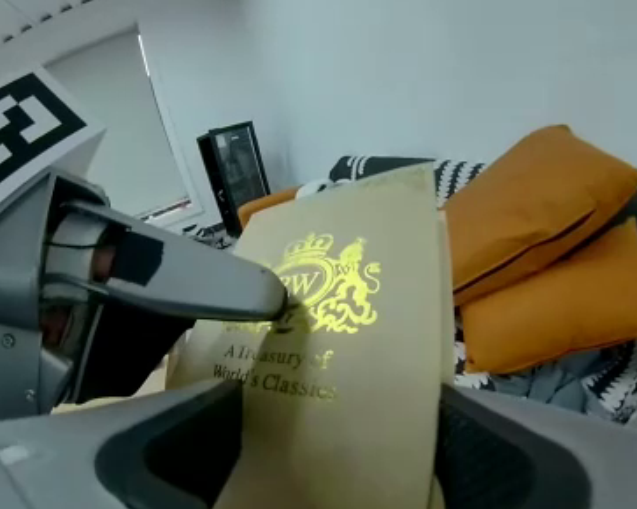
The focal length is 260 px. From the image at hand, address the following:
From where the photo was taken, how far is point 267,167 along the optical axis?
2793 mm

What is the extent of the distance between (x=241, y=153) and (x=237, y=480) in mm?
2348

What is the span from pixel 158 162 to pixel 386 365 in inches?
130.18

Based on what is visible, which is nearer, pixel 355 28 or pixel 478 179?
pixel 478 179

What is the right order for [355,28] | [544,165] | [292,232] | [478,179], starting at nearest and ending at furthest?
[292,232]
[544,165]
[478,179]
[355,28]

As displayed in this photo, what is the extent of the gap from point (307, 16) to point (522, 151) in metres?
1.451

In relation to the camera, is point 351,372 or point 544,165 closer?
point 351,372

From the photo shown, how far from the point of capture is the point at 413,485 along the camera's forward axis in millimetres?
74

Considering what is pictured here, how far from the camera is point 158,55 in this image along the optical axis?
2.148 meters

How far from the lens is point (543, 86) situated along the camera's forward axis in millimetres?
438

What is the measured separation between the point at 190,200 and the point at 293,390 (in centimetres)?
321.2

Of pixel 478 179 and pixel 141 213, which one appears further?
pixel 141 213

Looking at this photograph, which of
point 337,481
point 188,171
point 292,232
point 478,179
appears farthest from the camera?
point 188,171

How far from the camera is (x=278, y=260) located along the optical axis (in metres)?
0.149

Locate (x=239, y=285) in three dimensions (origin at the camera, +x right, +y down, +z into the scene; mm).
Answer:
(-30, 12, 98)

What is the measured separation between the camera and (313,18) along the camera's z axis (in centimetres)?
116.7

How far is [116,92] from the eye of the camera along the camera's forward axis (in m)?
2.230

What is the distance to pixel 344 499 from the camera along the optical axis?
0.081m

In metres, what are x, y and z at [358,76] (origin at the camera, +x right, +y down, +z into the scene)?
(0.173, -0.805, 1.056)

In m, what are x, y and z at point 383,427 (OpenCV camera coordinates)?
(0.025, 0.068, 0.092)

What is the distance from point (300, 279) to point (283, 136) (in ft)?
8.074

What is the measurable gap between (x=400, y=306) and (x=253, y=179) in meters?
2.346

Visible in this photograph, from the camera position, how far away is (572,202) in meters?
0.262
